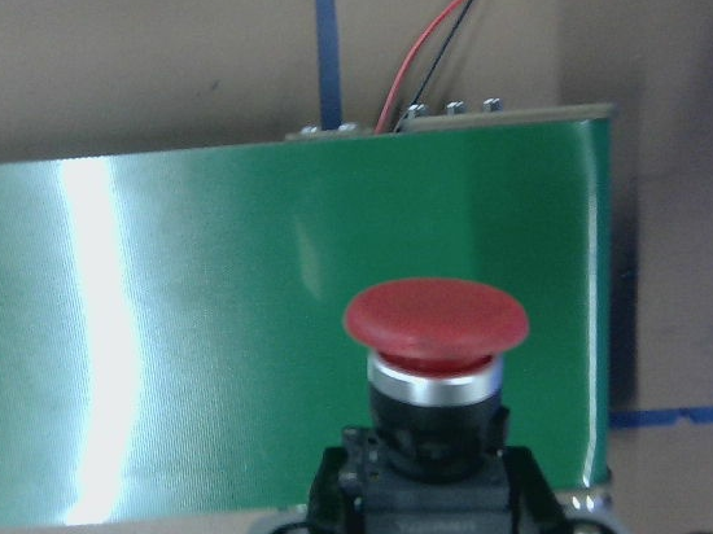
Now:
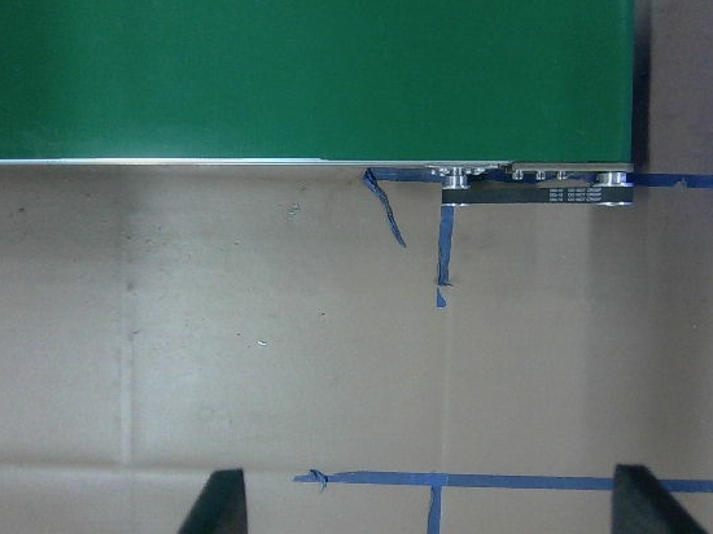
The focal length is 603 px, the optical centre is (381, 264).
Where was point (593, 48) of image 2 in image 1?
[543, 319]
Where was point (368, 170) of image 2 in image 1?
hidden
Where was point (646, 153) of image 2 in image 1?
[632, 383]
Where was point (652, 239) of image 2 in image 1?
[644, 494]
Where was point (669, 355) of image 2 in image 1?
out of view
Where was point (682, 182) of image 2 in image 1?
[686, 417]
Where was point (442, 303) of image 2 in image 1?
out of view
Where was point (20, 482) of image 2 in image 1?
out of view
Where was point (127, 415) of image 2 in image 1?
out of view
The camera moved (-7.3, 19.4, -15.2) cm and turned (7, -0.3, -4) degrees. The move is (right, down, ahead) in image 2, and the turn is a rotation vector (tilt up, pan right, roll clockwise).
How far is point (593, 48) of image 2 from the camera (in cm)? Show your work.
In image 1: (543, 319)
Lens distortion: small
Corrected for the turn = (543, 319) rotated by (-7, 0.3, 4) degrees = (543, 406)
Parallax in y = 406 − 48 = 358 px
Pixels from centre = 406 − 264 = 142 px
Depth = (focal length × move down − pixels from centre × move ahead) ÷ parallax = (603 × 19.4 − 142 × (-15.2)) ÷ 358 = (11698.2 − (-2158.4)) ÷ 358 = 13856.6 ÷ 358 = 38.7 cm
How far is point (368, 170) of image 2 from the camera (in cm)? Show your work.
In image 1: hidden, so can't triangulate
Depth by eye ≈ 46.2 cm
